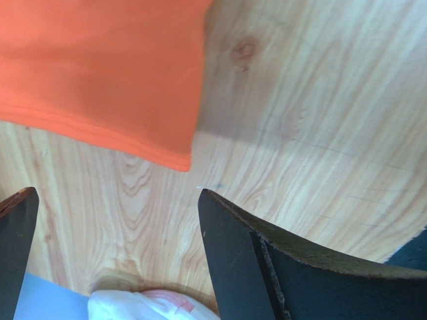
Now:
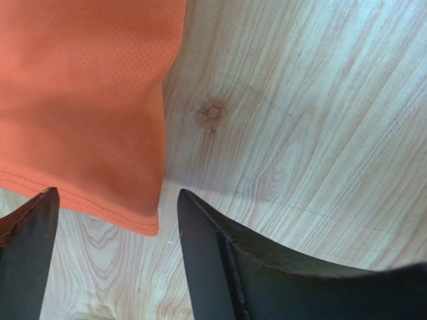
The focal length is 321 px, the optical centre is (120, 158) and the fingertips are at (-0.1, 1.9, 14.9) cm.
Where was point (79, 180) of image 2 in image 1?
[121, 117]
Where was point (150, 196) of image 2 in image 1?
[186, 133]
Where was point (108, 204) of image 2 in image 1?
[147, 141]
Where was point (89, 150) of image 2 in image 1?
[133, 87]
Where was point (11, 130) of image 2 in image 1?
[64, 71]
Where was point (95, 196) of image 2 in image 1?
[135, 134]
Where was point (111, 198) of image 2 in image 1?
[150, 136]
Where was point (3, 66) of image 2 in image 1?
[65, 6]
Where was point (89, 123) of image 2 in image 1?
[135, 59]
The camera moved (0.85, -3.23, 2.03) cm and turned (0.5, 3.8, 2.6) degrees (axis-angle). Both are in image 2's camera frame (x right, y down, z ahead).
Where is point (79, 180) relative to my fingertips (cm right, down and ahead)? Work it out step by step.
In image 1: (121, 117)
Lens distortion: small
Without the rotation = (121, 117) rotated by (-0.5, -3.8, -2.6) degrees = (98, 120)
Parallax in y = 120 - 180 = -60 px
Pixels from centre = 120 - 158 = -38 px
Depth = (focal length * move down - pixels from centre * move ahead) / parallax = (321 * (-3.23) - (-38) * 2.03) / (-60) = (-1036.83 - (-77.14)) / (-60) = -959.69 / (-60) = 16.0 cm
Right of the camera = (x - centre x) * depth / focal length = (79 - 120) * 16.0 / 321 = -2.0 cm
Down from the camera = (y - centre y) * depth / focal length = (180 - 158) * 16.0 / 321 = 1.1 cm
From the fingertips = (right, down, depth) - fingertips = (-2.0, 1.1, 16.0) - (-0.1, 1.9, 14.9) = (-1.9, -0.8, 1.1) cm
Between the fingers? maybe
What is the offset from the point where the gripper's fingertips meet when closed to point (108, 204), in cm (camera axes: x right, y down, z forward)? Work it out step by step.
In image 1: (147, 141)
Lens distortion: small
Without the rotation = (147, 141) rotated by (-0.5, -3.8, -2.6) degrees = (125, 143)
Parallax in y = 143 - 204 = -61 px
Pixels from centre = 143 - 158 = -15 px
Depth = (focal length * move down - pixels from centre * move ahead) / parallax = (321 * (-3.23) - (-15) * 2.03) / (-61) = (-1036.83 - (-30.45)) / (-61) = -1006.38 / (-61) = 16.5 cm
Right of the camera = (x - centre x) * depth / focal length = (108 - 120) * 16.5 / 321 = -0.6 cm
Down from the camera = (y - centre y) * depth / focal length = (204 - 158) * 16.5 / 321 = 2.4 cm
From the fingertips = (right, down, depth) - fingertips = (-0.6, 2.4, 16.5) - (-0.1, 1.9, 14.9) = (-0.5, 0.5, 1.6) cm
Between the fingers? maybe
